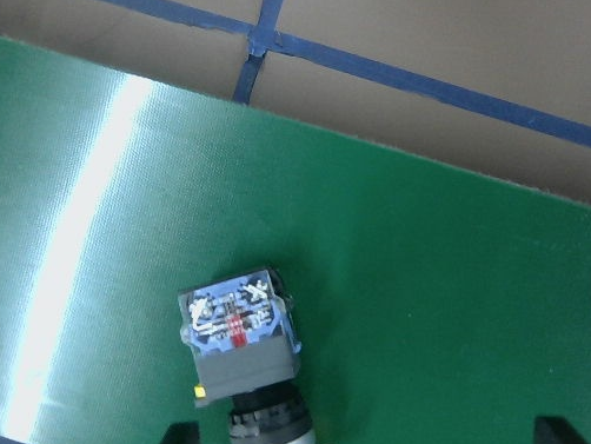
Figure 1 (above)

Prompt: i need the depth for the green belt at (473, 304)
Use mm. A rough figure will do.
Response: 209

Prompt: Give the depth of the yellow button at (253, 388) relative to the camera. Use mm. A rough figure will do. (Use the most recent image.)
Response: 193

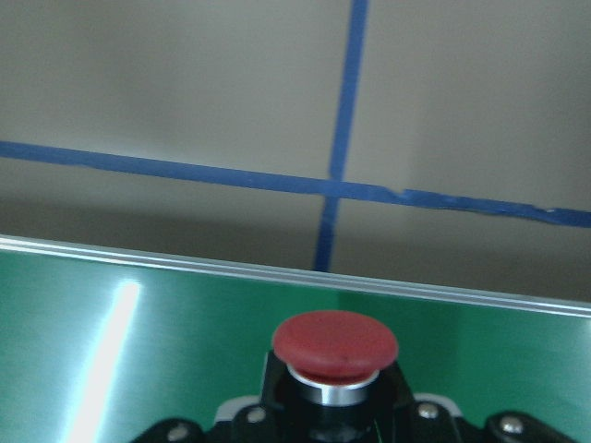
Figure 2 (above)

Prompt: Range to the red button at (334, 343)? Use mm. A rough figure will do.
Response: 138

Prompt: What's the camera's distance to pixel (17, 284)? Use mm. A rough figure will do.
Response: 204

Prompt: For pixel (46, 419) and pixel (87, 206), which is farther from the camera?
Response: pixel (87, 206)

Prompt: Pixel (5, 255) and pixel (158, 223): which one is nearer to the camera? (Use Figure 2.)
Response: pixel (5, 255)

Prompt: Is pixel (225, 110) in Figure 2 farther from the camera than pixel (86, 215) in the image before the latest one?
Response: Yep

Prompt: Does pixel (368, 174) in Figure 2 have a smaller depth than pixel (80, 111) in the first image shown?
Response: Nope

